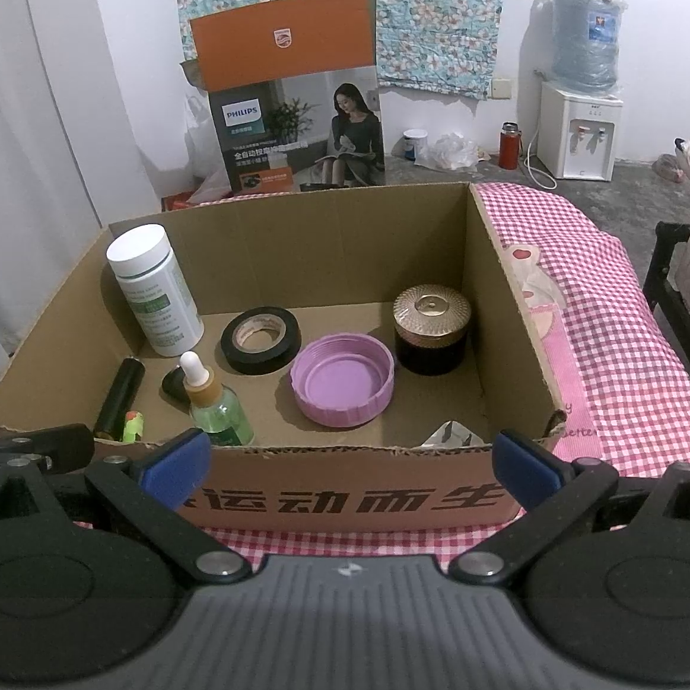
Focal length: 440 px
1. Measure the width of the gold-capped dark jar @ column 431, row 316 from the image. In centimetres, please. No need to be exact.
about 5 cm
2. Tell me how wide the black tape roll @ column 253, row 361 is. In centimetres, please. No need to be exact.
about 6 cm
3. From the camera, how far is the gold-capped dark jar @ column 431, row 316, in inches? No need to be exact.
about 12 in
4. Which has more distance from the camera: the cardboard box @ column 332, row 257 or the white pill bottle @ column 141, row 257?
the cardboard box
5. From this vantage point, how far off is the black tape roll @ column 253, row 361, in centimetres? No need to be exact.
about 33 cm
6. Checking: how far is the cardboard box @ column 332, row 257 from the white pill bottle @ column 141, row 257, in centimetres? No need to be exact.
about 15 cm
